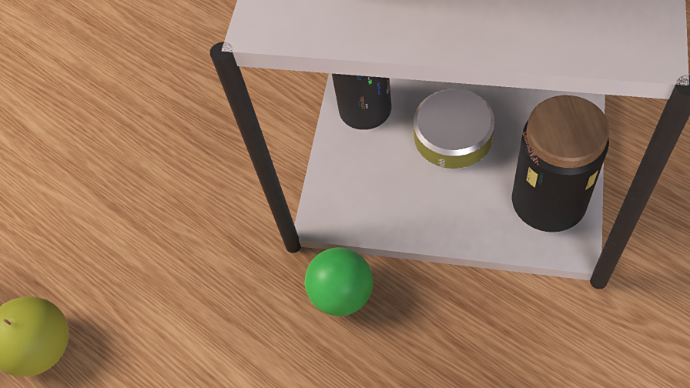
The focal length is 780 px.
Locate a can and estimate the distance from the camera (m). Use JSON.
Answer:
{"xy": [453, 128], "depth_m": 0.814}

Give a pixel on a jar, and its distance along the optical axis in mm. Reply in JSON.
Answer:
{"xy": [559, 162], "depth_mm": 672}

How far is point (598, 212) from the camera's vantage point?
78.9 centimetres

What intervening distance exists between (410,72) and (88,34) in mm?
613

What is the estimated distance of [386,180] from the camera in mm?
833

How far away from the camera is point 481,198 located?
81.1 centimetres

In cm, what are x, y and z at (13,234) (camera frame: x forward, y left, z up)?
(86.6, 36.8, -4.5)

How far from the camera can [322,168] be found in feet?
2.78

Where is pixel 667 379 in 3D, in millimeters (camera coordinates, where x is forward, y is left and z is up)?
(718, -296, -171)

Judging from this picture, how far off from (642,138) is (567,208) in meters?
0.17

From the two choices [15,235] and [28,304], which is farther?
[15,235]

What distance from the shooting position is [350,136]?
0.86m

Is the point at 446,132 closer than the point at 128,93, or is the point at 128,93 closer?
the point at 446,132

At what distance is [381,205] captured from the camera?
81.9 centimetres

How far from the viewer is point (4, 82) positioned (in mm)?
976

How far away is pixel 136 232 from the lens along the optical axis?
2.792 feet

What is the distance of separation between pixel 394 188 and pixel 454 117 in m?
0.10

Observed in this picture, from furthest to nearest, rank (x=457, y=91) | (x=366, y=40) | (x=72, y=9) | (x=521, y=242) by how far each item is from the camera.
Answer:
1. (x=72, y=9)
2. (x=457, y=91)
3. (x=521, y=242)
4. (x=366, y=40)

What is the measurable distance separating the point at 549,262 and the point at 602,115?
16.3 centimetres

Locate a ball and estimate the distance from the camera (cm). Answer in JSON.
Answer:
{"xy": [338, 282], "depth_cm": 72.9}
